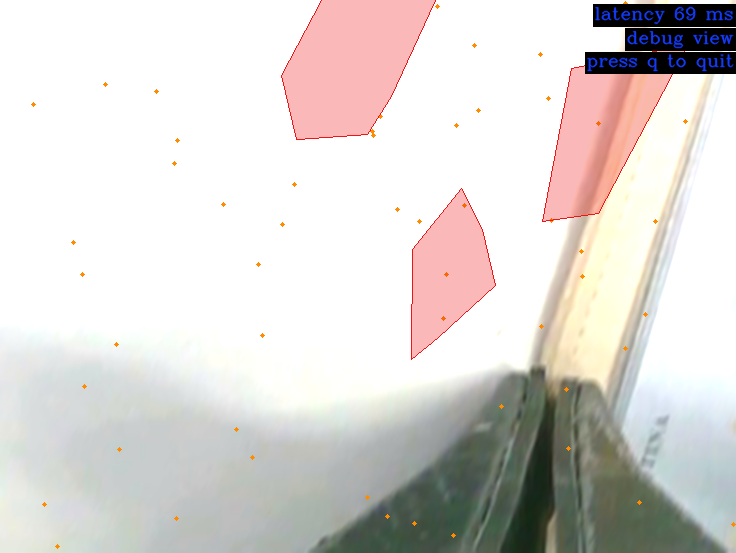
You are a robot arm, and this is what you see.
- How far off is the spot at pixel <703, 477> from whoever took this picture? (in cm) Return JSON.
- {"result_cm": 15.7}
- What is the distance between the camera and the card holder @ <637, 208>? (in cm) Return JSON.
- {"result_cm": 15.1}
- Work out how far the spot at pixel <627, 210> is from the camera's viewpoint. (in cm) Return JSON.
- {"result_cm": 15.0}
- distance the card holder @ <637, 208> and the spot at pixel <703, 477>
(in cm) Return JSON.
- {"result_cm": 4.5}
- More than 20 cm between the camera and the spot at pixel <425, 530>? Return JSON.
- {"result": false}
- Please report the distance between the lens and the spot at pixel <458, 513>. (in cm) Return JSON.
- {"result_cm": 9.4}
